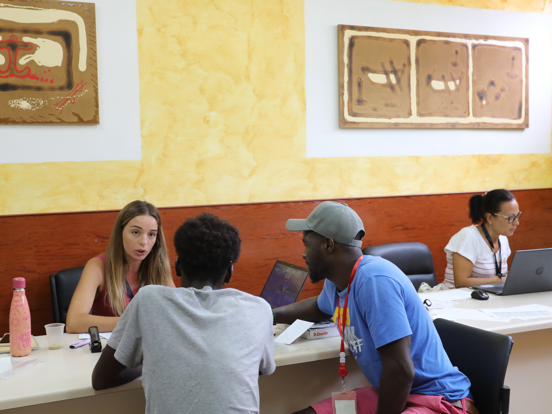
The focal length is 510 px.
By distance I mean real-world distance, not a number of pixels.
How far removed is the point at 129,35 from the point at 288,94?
3.54 feet

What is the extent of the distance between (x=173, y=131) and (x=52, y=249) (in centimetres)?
101

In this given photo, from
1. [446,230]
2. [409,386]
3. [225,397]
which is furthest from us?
[446,230]

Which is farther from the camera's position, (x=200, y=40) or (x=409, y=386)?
(x=200, y=40)

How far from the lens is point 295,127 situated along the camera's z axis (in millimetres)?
3473

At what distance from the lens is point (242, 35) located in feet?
10.8

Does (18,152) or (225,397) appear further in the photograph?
(18,152)

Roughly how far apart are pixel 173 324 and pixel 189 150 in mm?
2021

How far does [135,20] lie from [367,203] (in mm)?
1970

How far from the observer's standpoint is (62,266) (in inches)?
115

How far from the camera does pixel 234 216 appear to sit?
3310 mm

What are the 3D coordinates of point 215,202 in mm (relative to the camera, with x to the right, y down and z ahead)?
(-394, -32, 3282)

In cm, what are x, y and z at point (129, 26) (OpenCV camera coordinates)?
(-89, -109, 305)

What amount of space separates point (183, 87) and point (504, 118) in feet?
8.33

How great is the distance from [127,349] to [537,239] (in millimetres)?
3765

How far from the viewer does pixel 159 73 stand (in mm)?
3126

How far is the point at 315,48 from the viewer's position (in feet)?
11.5

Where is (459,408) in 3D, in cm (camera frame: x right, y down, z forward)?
(60, 66, 167)

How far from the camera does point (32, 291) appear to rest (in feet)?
9.40

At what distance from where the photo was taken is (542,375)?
234cm

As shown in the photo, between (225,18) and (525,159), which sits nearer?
(225,18)

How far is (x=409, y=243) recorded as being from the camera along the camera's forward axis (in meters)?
3.33

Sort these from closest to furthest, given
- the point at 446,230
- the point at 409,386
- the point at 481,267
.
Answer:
the point at 409,386 → the point at 481,267 → the point at 446,230
